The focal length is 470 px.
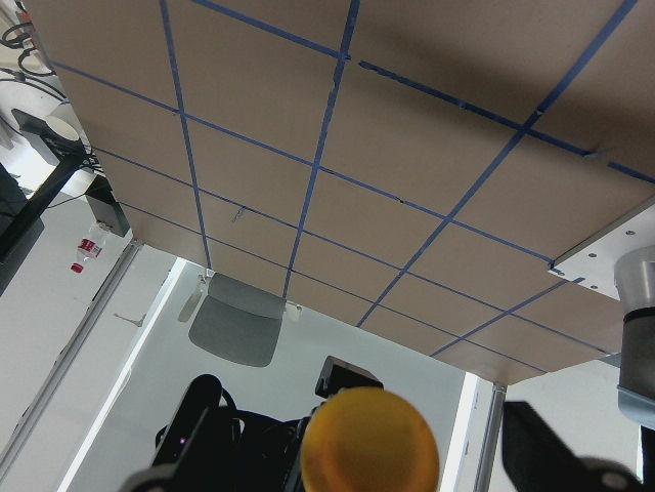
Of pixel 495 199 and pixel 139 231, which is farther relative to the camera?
pixel 139 231

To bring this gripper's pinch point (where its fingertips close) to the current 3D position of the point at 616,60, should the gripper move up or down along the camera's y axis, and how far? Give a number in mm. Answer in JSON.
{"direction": "up", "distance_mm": 239}

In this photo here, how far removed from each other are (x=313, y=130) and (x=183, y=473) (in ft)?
2.09

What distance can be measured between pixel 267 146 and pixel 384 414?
26.47 inches

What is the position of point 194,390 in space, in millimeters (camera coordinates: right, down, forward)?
(-92, 97, 312)

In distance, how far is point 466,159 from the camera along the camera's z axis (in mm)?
653

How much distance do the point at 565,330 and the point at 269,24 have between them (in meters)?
0.84

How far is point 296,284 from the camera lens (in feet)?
4.21

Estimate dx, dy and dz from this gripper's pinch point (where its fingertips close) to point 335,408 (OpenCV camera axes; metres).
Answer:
(-0.010, -0.004, 0.000)

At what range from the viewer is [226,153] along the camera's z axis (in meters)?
0.84

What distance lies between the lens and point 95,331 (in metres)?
1.29

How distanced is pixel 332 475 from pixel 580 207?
2.069 ft

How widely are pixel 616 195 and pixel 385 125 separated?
0.32 metres

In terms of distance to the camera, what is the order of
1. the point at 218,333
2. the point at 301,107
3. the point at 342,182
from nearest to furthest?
the point at 301,107, the point at 342,182, the point at 218,333

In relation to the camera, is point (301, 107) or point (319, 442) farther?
point (301, 107)

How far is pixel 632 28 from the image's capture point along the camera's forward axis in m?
0.43

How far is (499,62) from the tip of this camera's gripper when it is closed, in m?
0.46

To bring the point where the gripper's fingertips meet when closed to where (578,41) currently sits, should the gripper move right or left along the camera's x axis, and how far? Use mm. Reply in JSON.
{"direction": "right", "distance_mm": 229}

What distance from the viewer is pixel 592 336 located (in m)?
0.98

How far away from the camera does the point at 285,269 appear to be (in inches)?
47.85

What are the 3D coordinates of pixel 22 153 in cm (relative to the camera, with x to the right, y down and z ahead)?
(-85.3, -24.5, 128.9)

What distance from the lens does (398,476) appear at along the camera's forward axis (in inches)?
5.71

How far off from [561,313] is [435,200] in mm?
397

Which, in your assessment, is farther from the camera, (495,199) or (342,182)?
(342,182)

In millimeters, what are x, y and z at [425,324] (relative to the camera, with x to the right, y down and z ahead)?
(238, 212, 1228)

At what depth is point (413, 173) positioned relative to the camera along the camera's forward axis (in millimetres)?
716

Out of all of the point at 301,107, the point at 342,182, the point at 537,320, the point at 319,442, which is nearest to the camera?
the point at 319,442
